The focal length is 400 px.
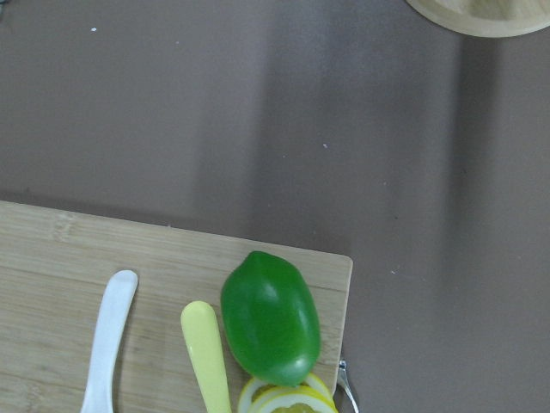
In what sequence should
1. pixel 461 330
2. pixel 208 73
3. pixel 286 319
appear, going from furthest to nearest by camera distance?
pixel 208 73 > pixel 461 330 > pixel 286 319

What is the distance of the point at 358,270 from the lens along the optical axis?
0.254 meters

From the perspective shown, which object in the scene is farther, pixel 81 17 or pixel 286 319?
pixel 81 17

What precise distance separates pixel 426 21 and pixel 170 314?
9.79 inches

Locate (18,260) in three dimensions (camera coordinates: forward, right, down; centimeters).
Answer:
(25.9, -16.8, 3.6)

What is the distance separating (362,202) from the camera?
25.6 centimetres

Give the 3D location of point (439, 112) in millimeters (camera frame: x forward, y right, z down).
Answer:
(254, 104, -59)

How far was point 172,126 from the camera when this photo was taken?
0.888ft

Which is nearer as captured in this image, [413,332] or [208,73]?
[413,332]

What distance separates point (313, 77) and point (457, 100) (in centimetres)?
9.3

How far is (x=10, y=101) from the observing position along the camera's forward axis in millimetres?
283

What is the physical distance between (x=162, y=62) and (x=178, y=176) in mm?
80

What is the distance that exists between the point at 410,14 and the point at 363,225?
141mm

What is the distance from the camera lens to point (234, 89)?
268 mm

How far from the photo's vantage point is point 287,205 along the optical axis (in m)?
0.261

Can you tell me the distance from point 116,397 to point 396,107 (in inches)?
10.06

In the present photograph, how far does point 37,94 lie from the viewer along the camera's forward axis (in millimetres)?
281

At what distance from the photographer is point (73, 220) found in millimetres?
257

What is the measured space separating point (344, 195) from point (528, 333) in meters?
0.140

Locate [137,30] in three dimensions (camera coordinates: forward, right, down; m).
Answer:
(0.276, -0.096, -0.121)

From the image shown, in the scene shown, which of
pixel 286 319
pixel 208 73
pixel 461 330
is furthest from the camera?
pixel 208 73

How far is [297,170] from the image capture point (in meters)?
0.261

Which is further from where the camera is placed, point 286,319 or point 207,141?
point 207,141
